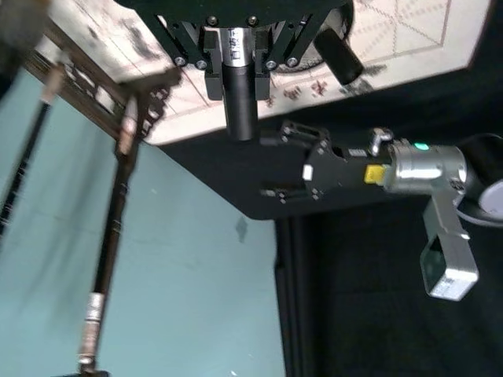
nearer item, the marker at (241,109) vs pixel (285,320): marker at (241,109)
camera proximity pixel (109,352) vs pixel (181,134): pixel (109,352)
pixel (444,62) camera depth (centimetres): 38.7
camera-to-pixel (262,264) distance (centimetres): 90.6
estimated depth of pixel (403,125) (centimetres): 50.1
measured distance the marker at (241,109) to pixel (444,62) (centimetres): 35.2
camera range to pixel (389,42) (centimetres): 35.8
